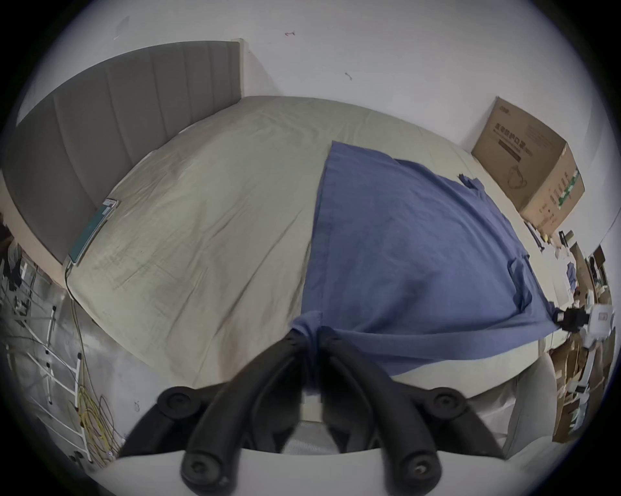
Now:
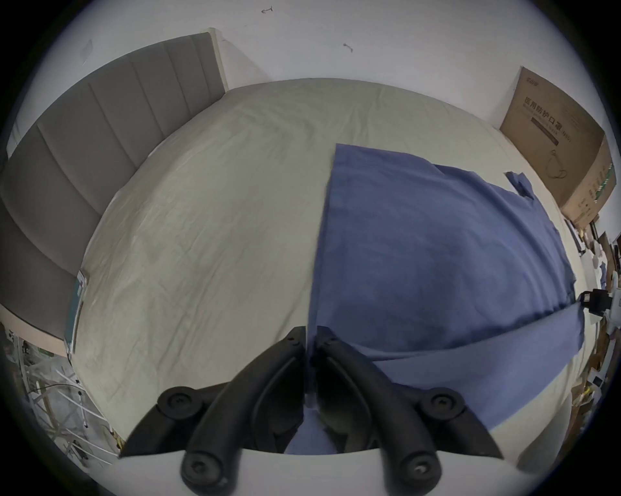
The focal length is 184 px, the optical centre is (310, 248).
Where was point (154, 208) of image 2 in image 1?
[200, 160]
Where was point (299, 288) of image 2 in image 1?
[310, 197]
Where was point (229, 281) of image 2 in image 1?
[267, 192]
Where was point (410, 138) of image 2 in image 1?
[382, 145]
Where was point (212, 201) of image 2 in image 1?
[252, 159]
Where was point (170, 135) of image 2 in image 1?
[198, 121]
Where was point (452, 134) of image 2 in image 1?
[418, 147]
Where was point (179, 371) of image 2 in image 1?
[220, 238]
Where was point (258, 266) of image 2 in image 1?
[286, 187]
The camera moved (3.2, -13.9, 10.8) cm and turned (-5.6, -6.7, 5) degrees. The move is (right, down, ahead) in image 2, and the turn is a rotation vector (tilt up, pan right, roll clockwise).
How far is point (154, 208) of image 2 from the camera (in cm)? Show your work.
In image 1: (200, 160)
Lens distortion: too large to triangulate
Depth ~ 21.9 cm
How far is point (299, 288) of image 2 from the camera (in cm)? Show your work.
In image 1: (310, 197)
Lens distortion: small
Corrected for the turn = (310, 197) rotated by (5.6, 6.7, -5) degrees = (327, 176)
Disparity in y = 176 - 288 = -112 px
Pixels from centre = 176 - 248 = -72 px
Depth = (focal length * move down - pixels from centre * move ahead) / disparity = (184 * (-13.9) - (-72) * 10.8) / (-112) = (-2557.6 - (-777.6)) / (-112) = -1780 / (-112) = 15.9 cm
